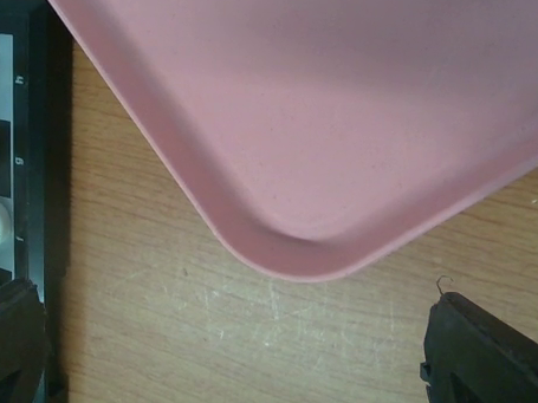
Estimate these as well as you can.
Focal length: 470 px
fingertip-to-pink tray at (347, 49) lateral offset: right by 33 millimetres
Cam view up-or-down from the tool axis for the pink tray: up
TCP correction for the board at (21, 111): left by 83 millimetres / up by 9 millimetres
remaining end effector advance to the board: 92 millimetres
the pink tray camera range: 143 millimetres
